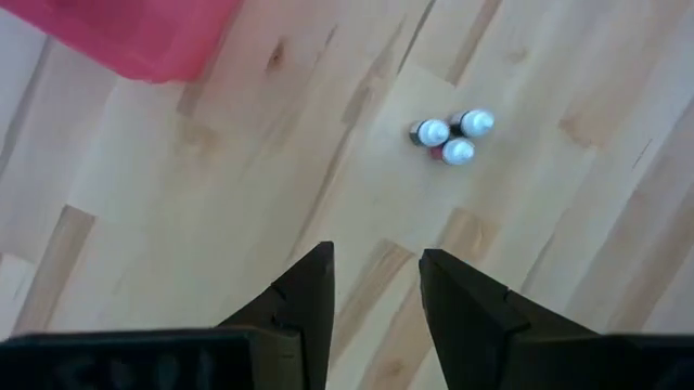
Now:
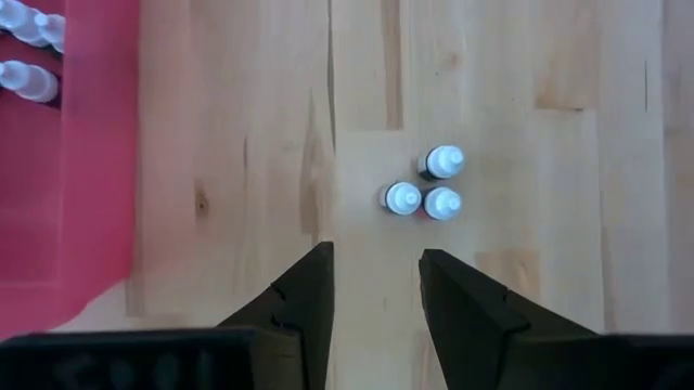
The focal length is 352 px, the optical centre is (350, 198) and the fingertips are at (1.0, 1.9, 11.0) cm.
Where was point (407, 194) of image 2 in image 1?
[441, 129]
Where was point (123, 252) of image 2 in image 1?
[199, 60]
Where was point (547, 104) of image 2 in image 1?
[568, 127]
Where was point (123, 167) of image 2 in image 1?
out of view
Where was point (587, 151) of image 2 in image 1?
[574, 176]
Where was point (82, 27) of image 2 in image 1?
out of view
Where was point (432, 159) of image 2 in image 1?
[468, 117]
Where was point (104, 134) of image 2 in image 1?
out of view
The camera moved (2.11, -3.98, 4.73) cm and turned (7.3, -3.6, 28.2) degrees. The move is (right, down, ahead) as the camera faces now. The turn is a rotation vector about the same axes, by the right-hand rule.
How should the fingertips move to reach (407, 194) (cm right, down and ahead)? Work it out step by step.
In image 1: (441, 129)
Lens distortion: small
With the camera's turn undone = (441, 129) rotated by (-7.3, 3.6, -28.2) degrees = (429, 133)
Disparity in y = 133 − 194 = -61 px
Pixels from centre = 133 − 198 = -65 px
Depth = (focal length × move down − pixels from centre × move ahead) ÷ disparity = (352 × (-3.98) − (-65) × 4.73) ÷ (-61) = (-1400.96 − (-307.45)) ÷ (-61) = -1093.51 ÷ (-61) = 17.9 cm
Right of the camera = (x − centre x) × depth ÷ focal length = (407 − 350) × 17.9 ÷ 352 = 2.9 cm
Down from the camera = (y − centre y) × depth ÷ focal length = (194 − 198) × 17.9 ÷ 352 = -0.2 cm
Offset = (right, down, depth) − fingertips = (2.9, -0.2, 17.9) − (1.0, 1.9, 11.0) = (1.9, -2.1, 6.9) cm
Between the fingers? no
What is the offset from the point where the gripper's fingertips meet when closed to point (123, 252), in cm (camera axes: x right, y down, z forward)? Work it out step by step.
In image 1: (199, 60)
Lens distortion: small
With the camera's turn undone = (199, 60) rotated by (-7.3, 3.6, -28.2) degrees = (194, 187)
Disparity in x = 194 − 123 = 71 px
Pixels from centre = 194 − 350 = -156 px
Depth = (focal length × move right − pixels from centre × move ahead) ÷ disparity = (352 × 2.11 − (-156) × 4.73) ÷ 71 = (742.72 − (-737.88)) ÷ 71 = 1480.6 ÷ 71 = 20.9 cm
Right of the camera ≈ -13.7 cm
Down from the camera ≈ 3.3 cm
Offset = (right, down, depth) − fingertips = (-13.7, 3.3, 20.9) − (1.0, 1.9, 11.0) = (-14.7, 1.4, 9.9) cm
Between the fingers? no
